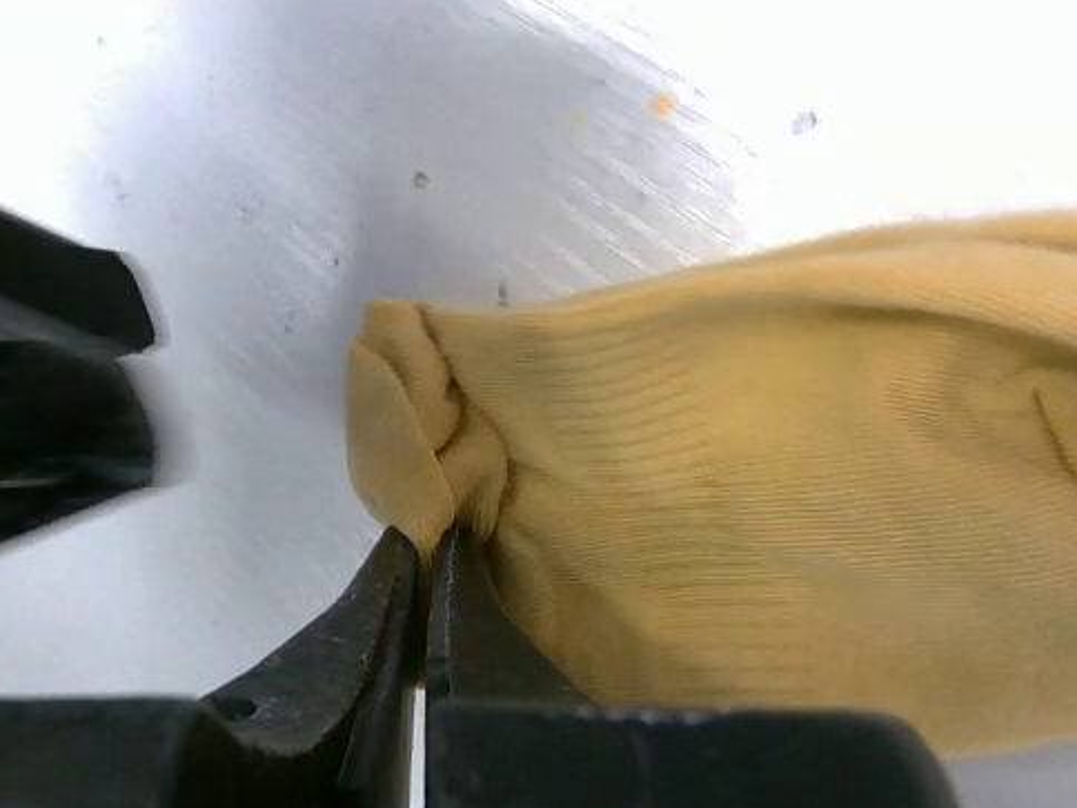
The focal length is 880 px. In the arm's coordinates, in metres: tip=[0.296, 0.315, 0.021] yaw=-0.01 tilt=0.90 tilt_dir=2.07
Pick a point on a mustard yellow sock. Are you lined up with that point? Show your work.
Mustard yellow sock: at (842, 470)
Spot straight below the gripper: (460, 536)
Gap right in the image ≈ 0.064 m
Gap up in the image ≈ 0.019 m
Image right, in the arm's axes = (cos(yaw), sin(yaw)) = (cos(-0.01), sin(-0.01)) = (1.000, -0.010)
Image up, in the arm's axes = (-sin(yaw), cos(yaw)) = (0.010, 1.000)
Move = gap right × image right + gap up × image up = 0.064 × (1.000, -0.010) + 0.019 × (0.010, 1.000) = (0.064, 0.018) m
Target = tip + move = (0.296, 0.315) + (0.064, 0.018) = (0.360, 0.333) m
Length of the move = √(0.064² + 0.018²) = 0.066 m
Lined up (within 0.02 m)? 0.066 ≥ 0.02, so no
